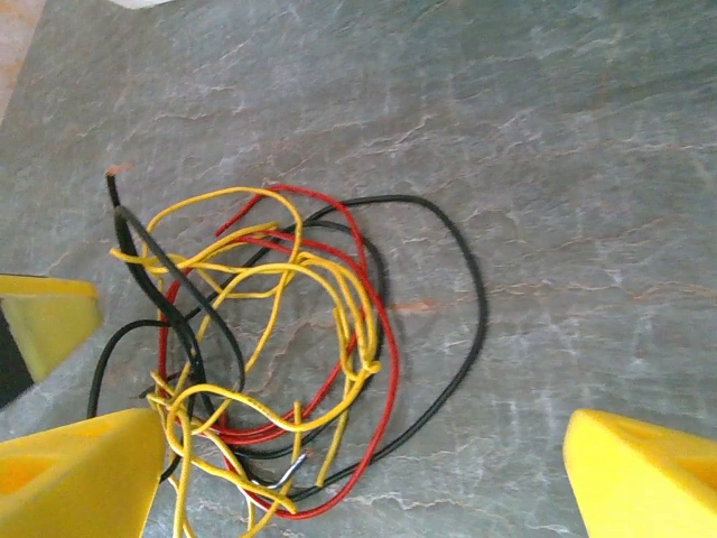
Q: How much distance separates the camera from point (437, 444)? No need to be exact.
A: 19 cm
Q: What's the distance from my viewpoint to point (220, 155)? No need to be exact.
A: 30 cm
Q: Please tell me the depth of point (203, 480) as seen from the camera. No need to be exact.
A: 24 cm
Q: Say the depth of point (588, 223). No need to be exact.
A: 18 cm
